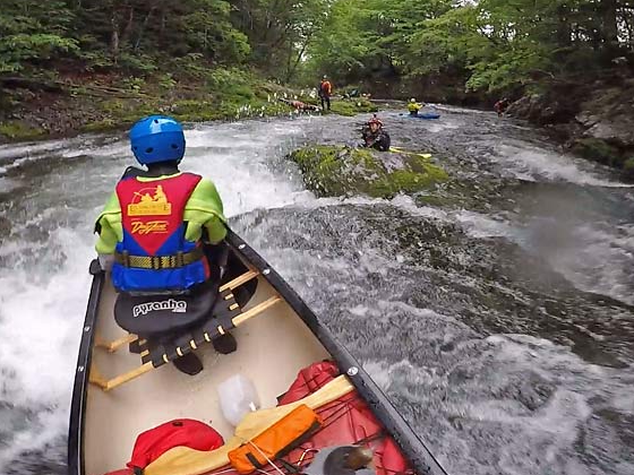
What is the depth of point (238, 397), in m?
2.94
